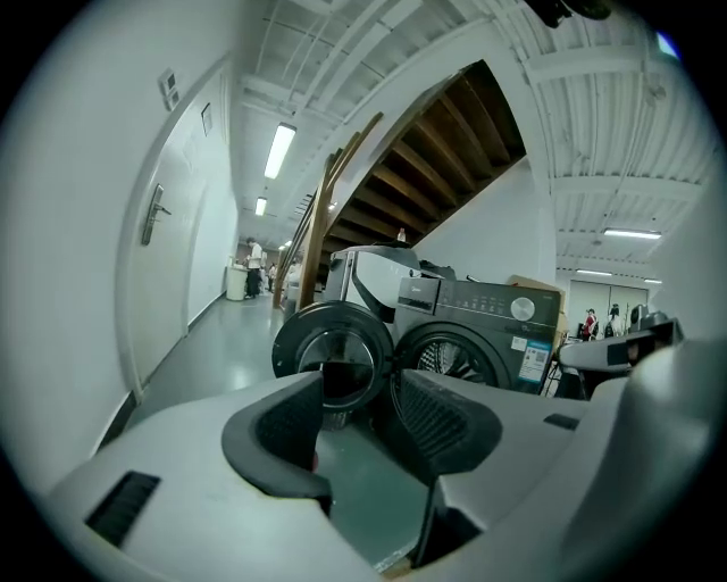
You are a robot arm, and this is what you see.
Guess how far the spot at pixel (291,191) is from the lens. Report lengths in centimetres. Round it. 330
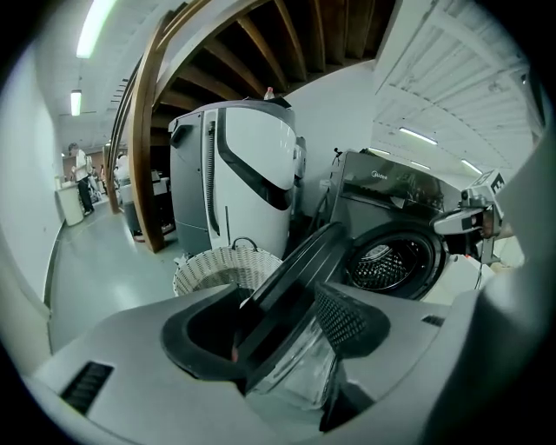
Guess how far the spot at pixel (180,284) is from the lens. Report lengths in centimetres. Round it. 41
